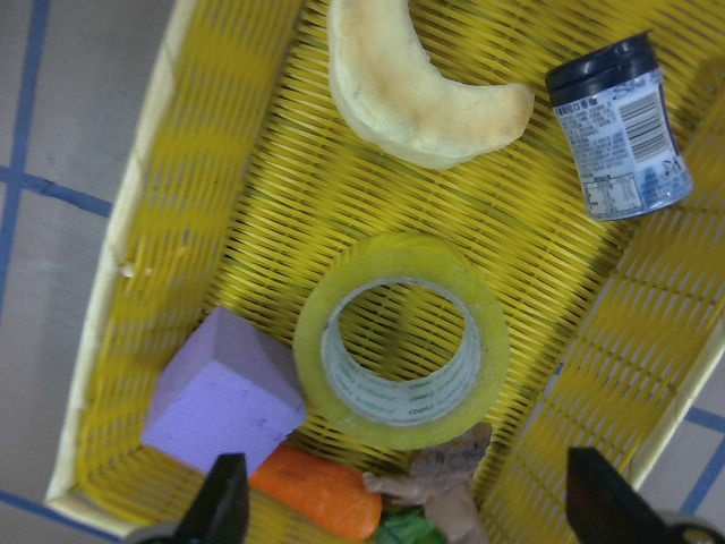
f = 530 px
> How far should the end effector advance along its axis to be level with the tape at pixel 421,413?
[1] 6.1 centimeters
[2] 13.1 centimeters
[2] 13.1 centimeters
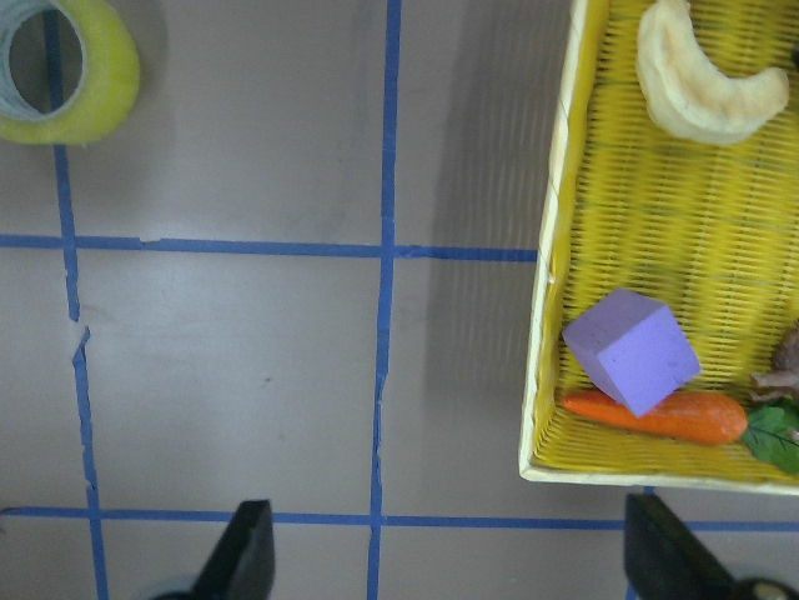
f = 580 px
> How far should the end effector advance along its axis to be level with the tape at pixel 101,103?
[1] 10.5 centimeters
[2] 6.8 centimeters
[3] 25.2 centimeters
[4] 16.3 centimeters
[3] 25.2 centimeters
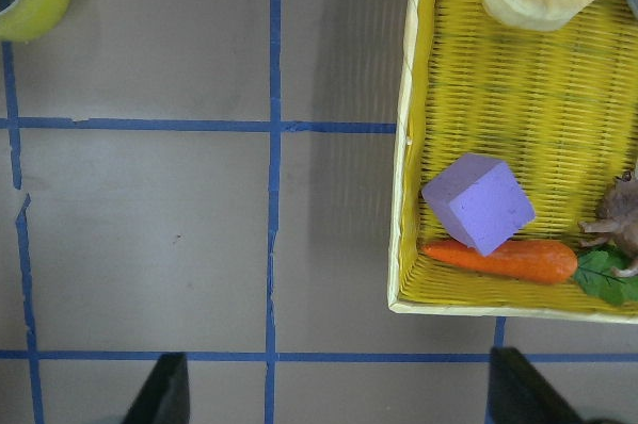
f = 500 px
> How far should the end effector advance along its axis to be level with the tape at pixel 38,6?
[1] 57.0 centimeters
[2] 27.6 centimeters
[2] 27.6 centimeters
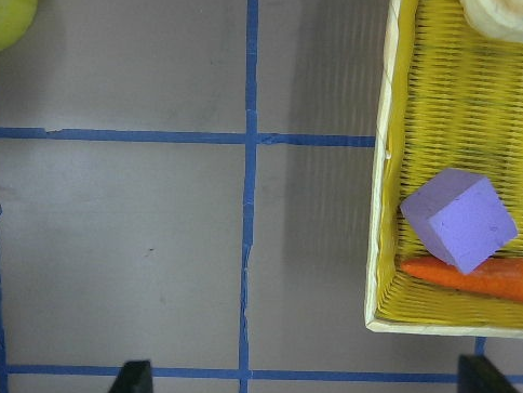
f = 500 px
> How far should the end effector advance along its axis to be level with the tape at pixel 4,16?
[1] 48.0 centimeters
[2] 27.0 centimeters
[2] 27.0 centimeters
